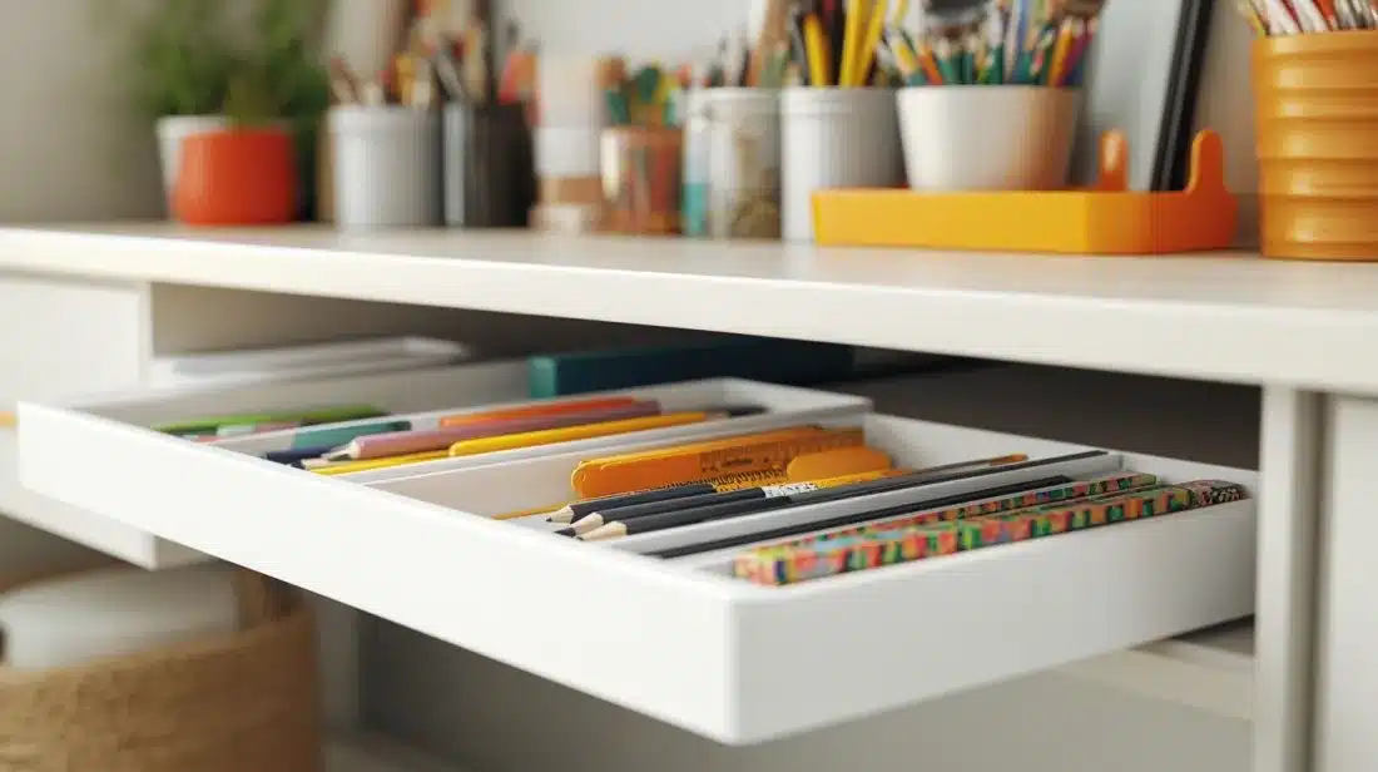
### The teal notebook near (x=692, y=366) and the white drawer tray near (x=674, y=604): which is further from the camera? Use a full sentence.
Ranking the teal notebook near (x=692, y=366) and the white drawer tray near (x=674, y=604) by depth, the farther comes out as the teal notebook.

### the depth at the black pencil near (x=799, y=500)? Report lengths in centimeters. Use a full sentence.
From where the picture was taken, the black pencil near (x=799, y=500) is about 73.6 centimeters away.

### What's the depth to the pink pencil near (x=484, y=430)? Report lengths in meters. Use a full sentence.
From the viewpoint of this photo, the pink pencil near (x=484, y=430) is 0.887 meters away.

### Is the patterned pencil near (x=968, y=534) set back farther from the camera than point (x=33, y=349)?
no

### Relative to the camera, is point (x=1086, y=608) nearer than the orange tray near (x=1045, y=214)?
yes

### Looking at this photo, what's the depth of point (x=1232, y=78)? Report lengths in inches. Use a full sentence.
In this image, the depth of point (x=1232, y=78) is roughly 37.1 inches.

